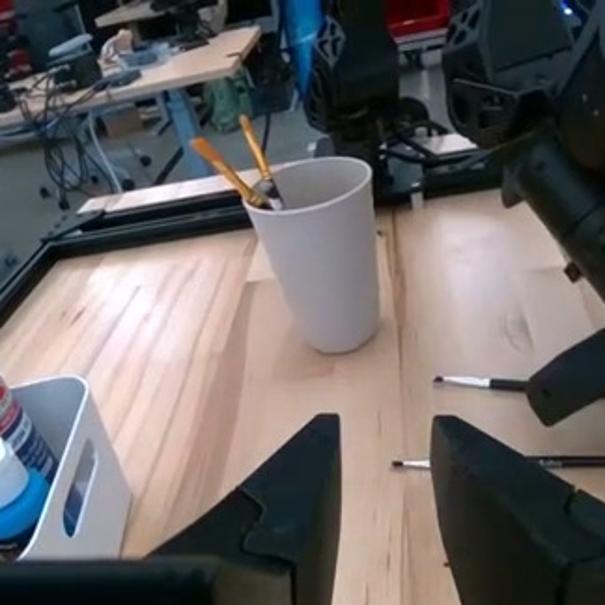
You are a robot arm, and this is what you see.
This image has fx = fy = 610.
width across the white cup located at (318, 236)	2.8 inches.
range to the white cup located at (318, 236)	14.4 inches.
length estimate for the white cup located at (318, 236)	5.3 inches.
